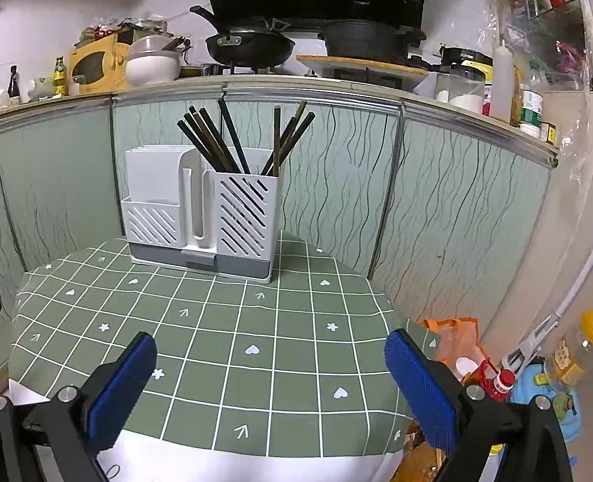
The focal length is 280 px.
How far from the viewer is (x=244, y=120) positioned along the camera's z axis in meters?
0.677

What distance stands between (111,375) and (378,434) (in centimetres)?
26.1

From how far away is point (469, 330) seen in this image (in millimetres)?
625

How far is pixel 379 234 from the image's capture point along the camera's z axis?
0.703 m

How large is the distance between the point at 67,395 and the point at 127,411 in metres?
0.022

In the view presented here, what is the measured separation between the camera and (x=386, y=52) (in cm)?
70.2

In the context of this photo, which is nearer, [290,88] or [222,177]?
[222,177]

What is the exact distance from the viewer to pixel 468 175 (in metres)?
0.571

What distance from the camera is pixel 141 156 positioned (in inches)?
14.23

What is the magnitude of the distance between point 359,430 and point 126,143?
0.990 meters

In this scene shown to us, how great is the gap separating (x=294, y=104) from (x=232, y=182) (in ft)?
1.267

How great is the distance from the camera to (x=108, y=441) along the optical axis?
5.4cm

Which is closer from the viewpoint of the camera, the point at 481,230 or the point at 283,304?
the point at 283,304

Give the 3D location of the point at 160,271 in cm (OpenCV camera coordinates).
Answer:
(-21.2, 4.6, 40.8)

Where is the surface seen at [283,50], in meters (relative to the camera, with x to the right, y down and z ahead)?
(-0.028, -0.673, 0.839)

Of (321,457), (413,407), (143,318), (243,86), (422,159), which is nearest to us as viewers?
(413,407)

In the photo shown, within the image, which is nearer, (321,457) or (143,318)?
(321,457)

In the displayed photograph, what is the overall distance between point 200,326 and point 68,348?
7.00 inches

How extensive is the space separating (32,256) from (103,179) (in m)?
0.372

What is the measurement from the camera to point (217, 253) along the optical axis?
401mm

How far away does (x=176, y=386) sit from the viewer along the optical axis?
9.50 inches

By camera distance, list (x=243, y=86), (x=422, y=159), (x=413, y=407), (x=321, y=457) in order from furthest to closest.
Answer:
(x=243, y=86), (x=422, y=159), (x=321, y=457), (x=413, y=407)

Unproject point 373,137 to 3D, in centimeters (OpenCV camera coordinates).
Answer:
(18.2, -24.1, 61.6)
